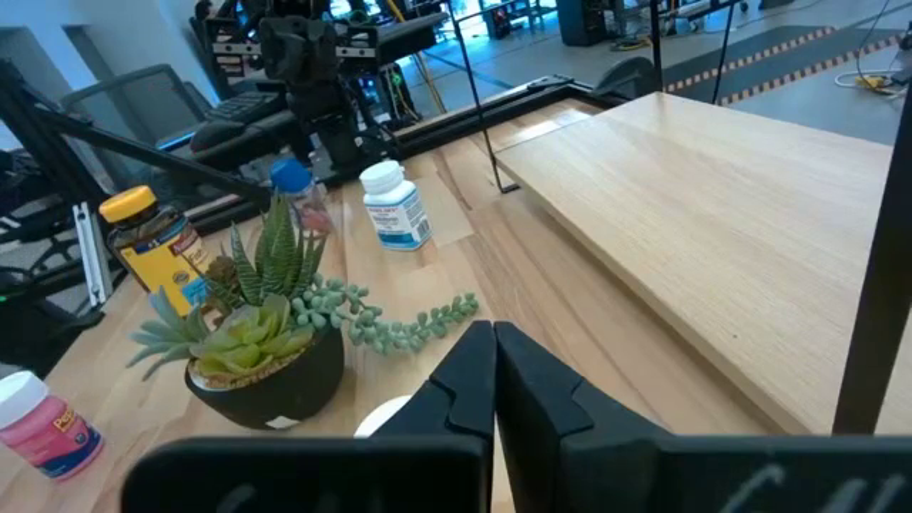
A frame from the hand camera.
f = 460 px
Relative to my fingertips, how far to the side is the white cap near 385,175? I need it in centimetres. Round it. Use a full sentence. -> The side offset from the fingertips to the white cap near 385,175 works out to 8 cm left.
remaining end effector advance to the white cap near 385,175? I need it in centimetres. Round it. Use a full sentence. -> Along the gripper's pointing direction, the white cap near 385,175 lies ahead of the fingertips by 34 cm.
